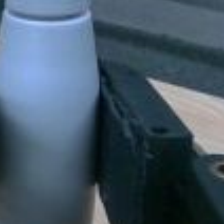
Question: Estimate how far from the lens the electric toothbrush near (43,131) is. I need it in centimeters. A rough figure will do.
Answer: About 9 centimeters.

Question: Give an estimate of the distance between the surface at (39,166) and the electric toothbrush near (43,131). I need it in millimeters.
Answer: About 7 millimeters.

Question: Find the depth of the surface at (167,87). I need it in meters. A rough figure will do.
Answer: About 0.45 meters.

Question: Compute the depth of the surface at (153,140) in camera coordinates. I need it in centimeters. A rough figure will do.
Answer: About 8 centimeters.

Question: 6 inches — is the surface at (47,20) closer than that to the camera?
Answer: Yes.

